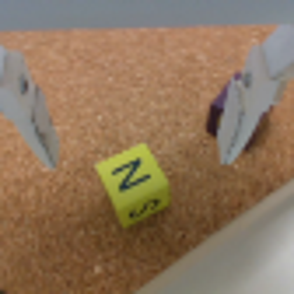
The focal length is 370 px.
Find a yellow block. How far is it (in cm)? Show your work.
Position in the image: (138, 187)
Opposite edges: (108, 197), (158, 172)
Size in the image = sqrt((158 - 108)^2 + (197 - 172)^2) = 56 px
True size ≈ 3.3 cm
Distance from the camera = focal length * true size / size in the image = 370 * 3.3 / 56 = 21.8 cm
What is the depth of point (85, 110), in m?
0.295
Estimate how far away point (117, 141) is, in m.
0.277
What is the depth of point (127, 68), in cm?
31.7
